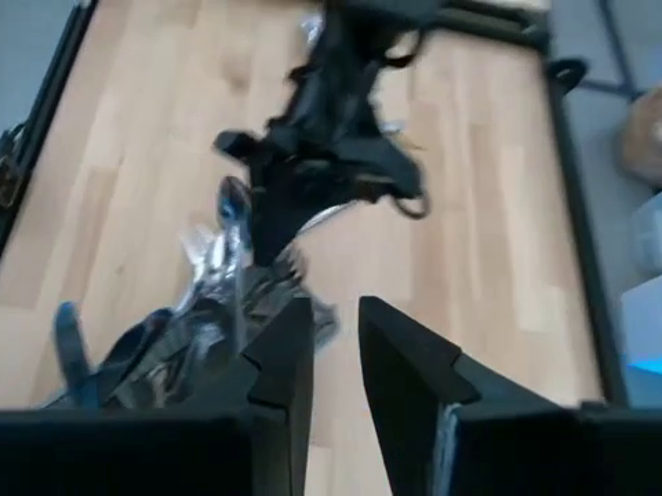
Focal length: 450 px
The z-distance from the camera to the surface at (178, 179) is 21.4 inches.
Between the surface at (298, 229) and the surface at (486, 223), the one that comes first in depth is the surface at (298, 229).
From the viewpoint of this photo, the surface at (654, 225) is 71.4 inches away.
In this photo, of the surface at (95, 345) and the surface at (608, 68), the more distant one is the surface at (608, 68).
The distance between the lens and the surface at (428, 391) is 2.7 inches.
